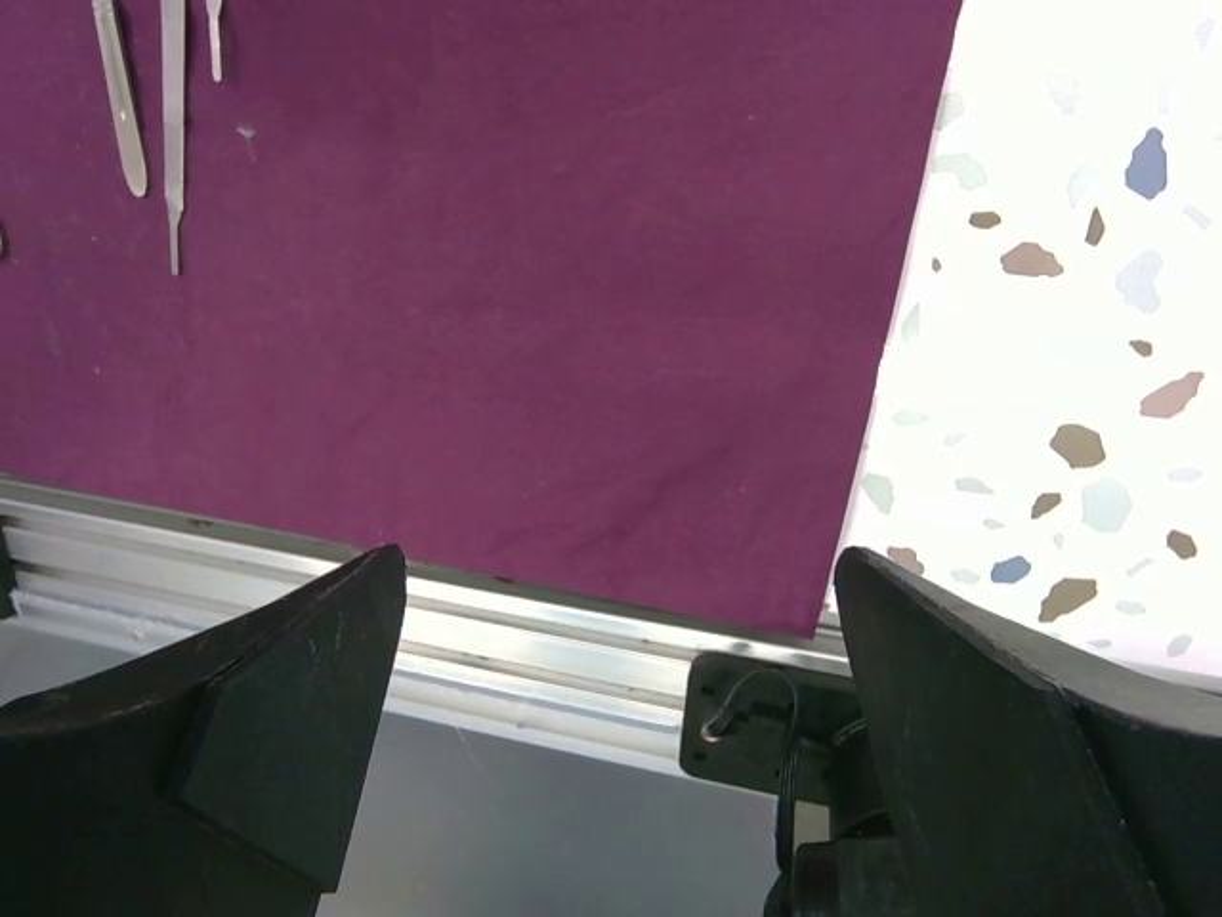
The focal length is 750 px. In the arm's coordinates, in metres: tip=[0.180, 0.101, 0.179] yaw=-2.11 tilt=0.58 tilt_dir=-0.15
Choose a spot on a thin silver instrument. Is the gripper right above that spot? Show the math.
Thin silver instrument: pixel (117, 100)
Going straight down, the gripper lands at: (723, 376)
Offset right in the picture ≈ -0.264 m
Offset up in the picture ≈ 0.108 m
Picture right, in the arm's axes = (cos(yaw), sin(yaw)) = (cos(-2.11), sin(-2.11)) = (-0.513, -0.858)
Picture up, in the arm's axes = (-sin(yaw), cos(yaw)) = (0.858, -0.513)
Move = offset right × picture right + offset up × picture up = -0.264 × (-0.513, -0.858) + 0.108 × (0.858, -0.513) = (0.228, 0.171) m
Goal = tip + move = (0.180, 0.101) + (0.228, 0.171) = (0.408, 0.272) m
Distance to move = √(0.228² + 0.171²) = 0.285 m
Lined up (within 0.02 m)? 0.285 ≥ 0.02, so no
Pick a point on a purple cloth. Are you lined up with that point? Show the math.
Purple cloth: pixel (527, 306)
Going straight down, the gripper lands at: (723, 376)
Offset right in the picture ≈ -0.082 m
Offset up in the picture ≈ 0.026 m
Picture right, in the arm's axes = (cos(yaw), sin(yaw)) = (cos(-2.11), sin(-2.11)) = (-0.513, -0.858)
Picture up, in the arm's axes = (-sin(yaw), cos(yaw)) = (0.858, -0.513)
Move = offset right × picture right + offset up × picture up = -0.082 × (-0.513, -0.858) + 0.026 × (0.858, -0.513) = (0.064, 0.057) m
Goal = tip + move = (0.180, 0.101) + (0.064, 0.057) = (0.244, 0.158) m
Distance to move = √(0.064² + 0.057²) = 0.086 m
Lined up (within 0.02 m)? 0.086 ≥ 0.02, so no
